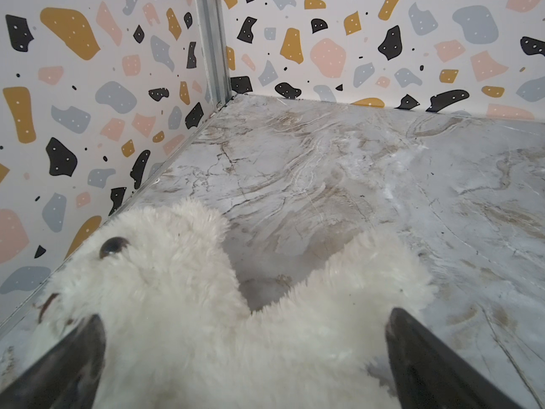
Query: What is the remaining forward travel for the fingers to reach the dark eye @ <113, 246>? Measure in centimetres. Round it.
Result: ~6 centimetres
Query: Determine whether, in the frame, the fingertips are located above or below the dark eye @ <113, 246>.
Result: below
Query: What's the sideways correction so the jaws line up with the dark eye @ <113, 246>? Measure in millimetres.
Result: left: 70 millimetres
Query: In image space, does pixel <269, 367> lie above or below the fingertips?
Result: below
